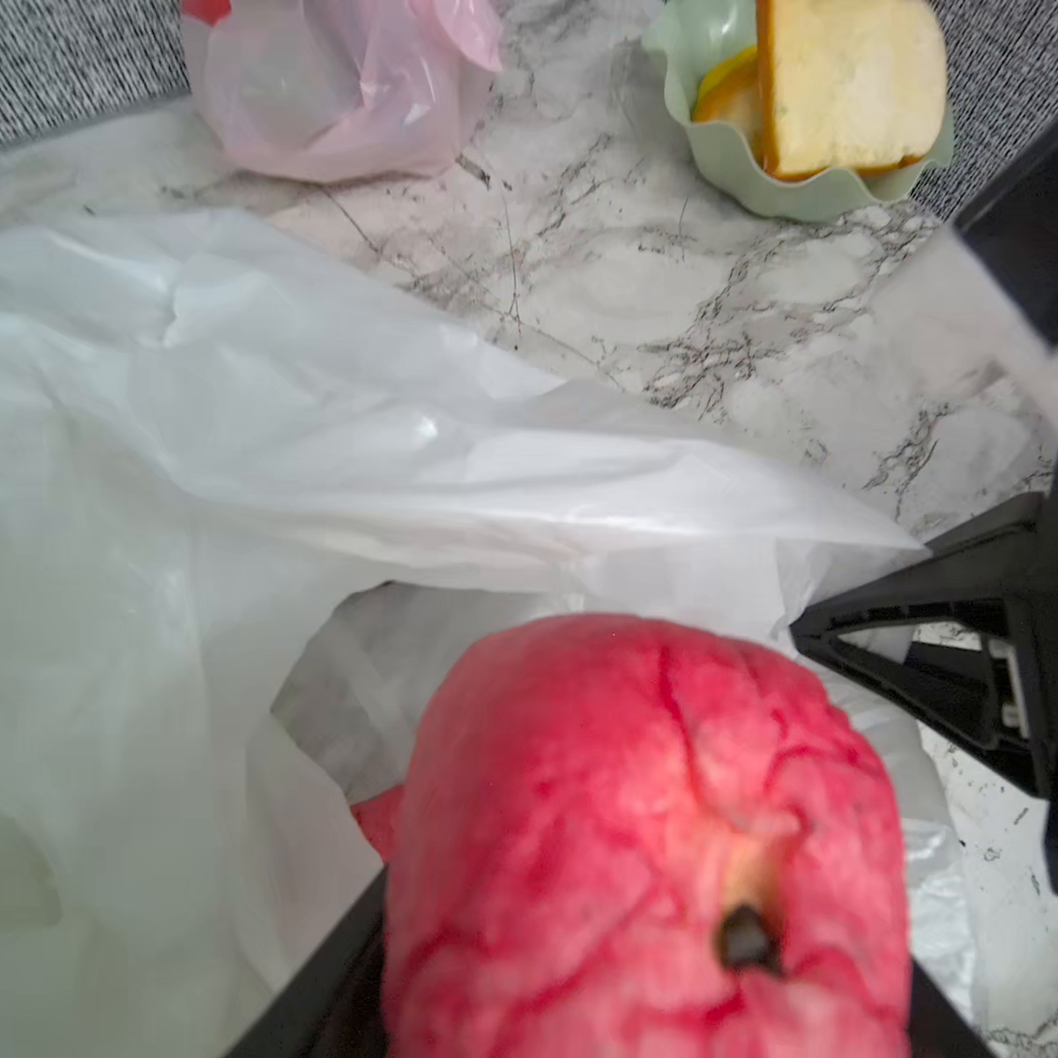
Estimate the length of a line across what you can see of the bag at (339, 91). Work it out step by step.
True span ≈ 16.0 cm
Opposite edges: (192, 91), (488, 91)
Apparent span = 488 - 192 = 296 px
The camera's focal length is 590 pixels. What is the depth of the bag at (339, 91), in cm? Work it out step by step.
Depth = focal length · true span / apparent span = 590 · 16.0 / 296 = 31.9 cm
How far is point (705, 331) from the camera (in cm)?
37.7
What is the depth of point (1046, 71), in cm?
43.4
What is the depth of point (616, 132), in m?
0.440
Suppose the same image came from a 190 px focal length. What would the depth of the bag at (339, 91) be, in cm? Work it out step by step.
Depth = focal length · true span / apparent span = 190 · 16.0 / 296 = 10.3 cm
